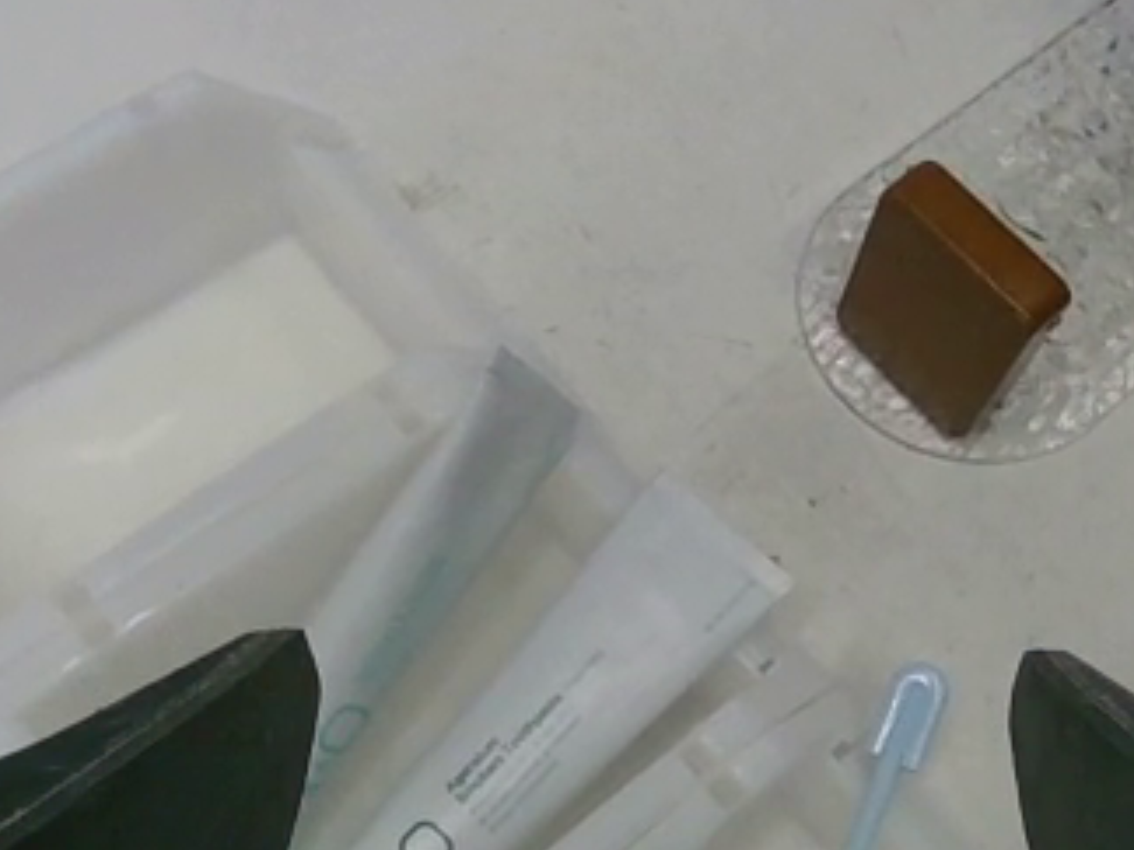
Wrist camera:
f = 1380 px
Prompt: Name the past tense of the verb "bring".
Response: The past tense of "bring" is "brought".

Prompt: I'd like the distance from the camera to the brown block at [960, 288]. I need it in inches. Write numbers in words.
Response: Fifteen inches

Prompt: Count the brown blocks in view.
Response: There is one brown block in view.

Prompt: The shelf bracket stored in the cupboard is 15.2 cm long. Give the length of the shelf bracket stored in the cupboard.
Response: The shelf bracket is 15.2 cm long.

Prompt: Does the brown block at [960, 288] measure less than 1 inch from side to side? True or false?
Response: False

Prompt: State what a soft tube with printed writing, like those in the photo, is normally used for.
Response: Holding and squeezing out a paste or cream

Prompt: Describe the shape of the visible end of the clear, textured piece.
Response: The visible end of the clear, textured piece is rounded.

